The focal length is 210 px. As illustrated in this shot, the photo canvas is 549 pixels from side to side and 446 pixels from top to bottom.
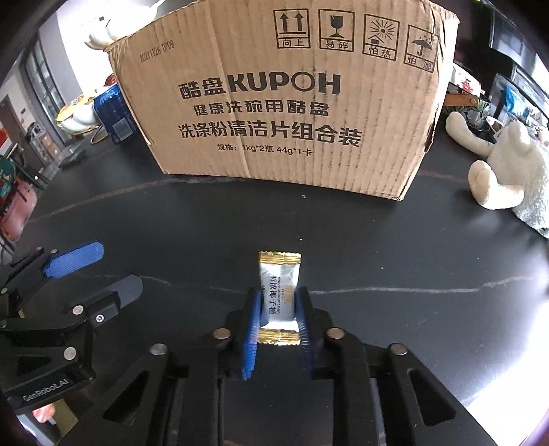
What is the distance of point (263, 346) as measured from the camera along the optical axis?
116 millimetres

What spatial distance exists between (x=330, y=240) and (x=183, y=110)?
0.144 metres

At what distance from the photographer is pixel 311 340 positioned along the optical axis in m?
0.075

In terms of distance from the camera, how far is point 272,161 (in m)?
0.152

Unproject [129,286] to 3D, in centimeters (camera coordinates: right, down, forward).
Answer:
(-8.7, 2.9, 10.0)

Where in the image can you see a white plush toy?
[507, 172]

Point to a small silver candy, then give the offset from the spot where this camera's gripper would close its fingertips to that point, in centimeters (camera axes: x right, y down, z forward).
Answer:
[280, 271], offset (0.0, -1.6, -0.8)

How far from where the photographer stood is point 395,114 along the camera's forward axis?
3.58 inches

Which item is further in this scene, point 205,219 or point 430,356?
point 205,219

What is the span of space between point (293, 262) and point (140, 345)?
0.130 meters

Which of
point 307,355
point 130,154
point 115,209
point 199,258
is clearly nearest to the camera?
point 307,355

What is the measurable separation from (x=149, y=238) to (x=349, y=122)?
7.19 inches

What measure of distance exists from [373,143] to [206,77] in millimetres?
112

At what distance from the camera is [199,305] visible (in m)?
0.133

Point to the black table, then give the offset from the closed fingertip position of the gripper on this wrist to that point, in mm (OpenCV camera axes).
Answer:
(377, 246), offset (70, -29, 11)

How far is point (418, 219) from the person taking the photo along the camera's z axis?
0.147 metres

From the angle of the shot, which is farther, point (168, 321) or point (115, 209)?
point (115, 209)

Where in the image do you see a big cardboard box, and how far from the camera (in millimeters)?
[281,103], 107 millimeters

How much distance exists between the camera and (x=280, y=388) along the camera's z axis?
0.101 metres

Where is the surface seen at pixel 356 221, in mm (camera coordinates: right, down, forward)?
(60, -12, 152)

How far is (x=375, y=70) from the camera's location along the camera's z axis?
0.073 metres
